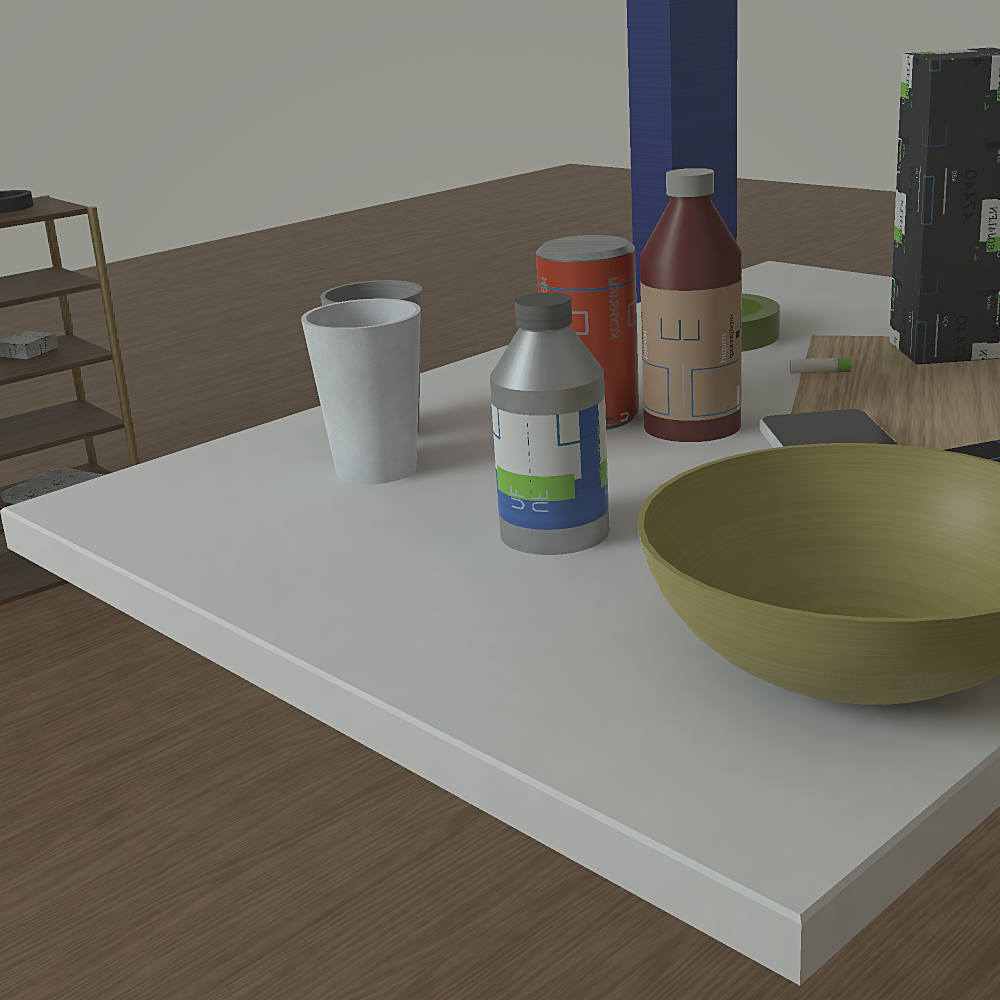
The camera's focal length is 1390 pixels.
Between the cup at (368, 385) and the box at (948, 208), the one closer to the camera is the cup.
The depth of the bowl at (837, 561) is 69 cm.
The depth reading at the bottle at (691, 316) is 88 cm.
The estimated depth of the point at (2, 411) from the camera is 367 cm.
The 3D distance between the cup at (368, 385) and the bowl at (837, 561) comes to 31 cm.
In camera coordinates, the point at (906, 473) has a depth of 69 cm.
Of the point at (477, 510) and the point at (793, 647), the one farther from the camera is the point at (477, 510).
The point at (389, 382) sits 85 cm from the camera.
